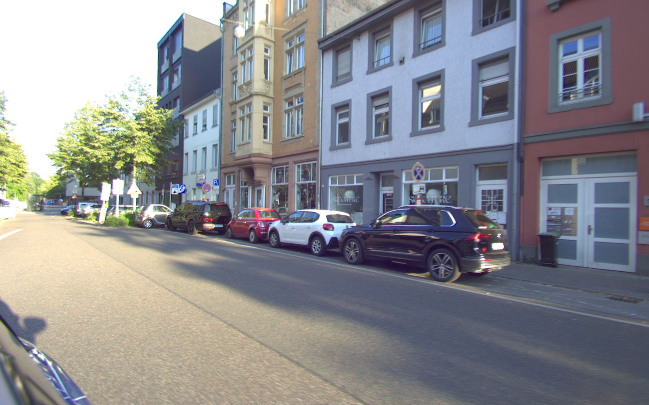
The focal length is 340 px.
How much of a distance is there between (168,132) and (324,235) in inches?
794

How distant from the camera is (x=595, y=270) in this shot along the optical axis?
9144mm

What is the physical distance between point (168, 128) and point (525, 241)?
80.2 feet

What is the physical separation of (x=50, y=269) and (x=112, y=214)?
19.4 metres

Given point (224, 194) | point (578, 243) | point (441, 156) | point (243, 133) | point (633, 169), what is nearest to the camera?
point (633, 169)

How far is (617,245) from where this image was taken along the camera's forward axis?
8.80 meters

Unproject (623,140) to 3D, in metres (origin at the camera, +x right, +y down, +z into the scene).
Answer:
(7.69, -1.49, 8.52)

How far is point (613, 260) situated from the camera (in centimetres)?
889

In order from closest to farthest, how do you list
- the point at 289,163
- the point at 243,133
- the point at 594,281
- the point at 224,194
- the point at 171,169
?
the point at 594,281 → the point at 289,163 → the point at 243,133 → the point at 224,194 → the point at 171,169

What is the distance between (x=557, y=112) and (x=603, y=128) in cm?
122

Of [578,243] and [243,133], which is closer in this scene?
[578,243]

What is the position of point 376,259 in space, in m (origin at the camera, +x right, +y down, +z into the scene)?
(1.46, 1.44, 8.64)

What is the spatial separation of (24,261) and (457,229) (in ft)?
35.9

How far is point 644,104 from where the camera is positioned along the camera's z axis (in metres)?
8.28

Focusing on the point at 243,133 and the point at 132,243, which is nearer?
the point at 132,243

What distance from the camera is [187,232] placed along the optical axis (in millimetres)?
17033

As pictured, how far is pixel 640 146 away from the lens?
827 cm

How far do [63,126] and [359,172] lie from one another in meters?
43.9

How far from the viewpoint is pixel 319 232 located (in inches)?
420

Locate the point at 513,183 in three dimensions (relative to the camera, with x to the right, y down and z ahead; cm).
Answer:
(599, -54, 1039)

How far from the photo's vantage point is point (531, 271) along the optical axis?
30.6 feet

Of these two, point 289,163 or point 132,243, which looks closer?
point 132,243

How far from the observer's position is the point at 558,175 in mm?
9758
